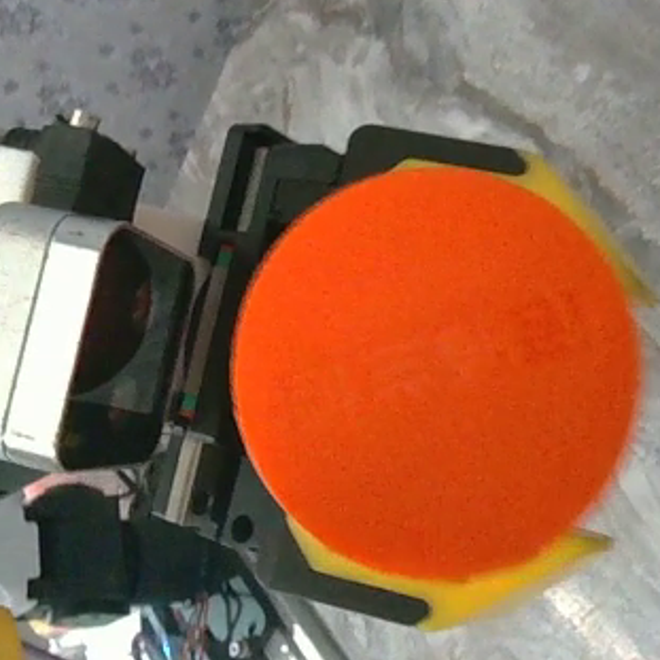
**What sign is the orange cap located at 438,340's horizontal offset from centre if leftward counts as positive, positive or negative?
(A) negative
(B) positive**
(A) negative

**Would taping a card over the right half of the image leave the orange cap located at 438,340 mostly uncovered?
(A) yes
(B) no**
(B) no

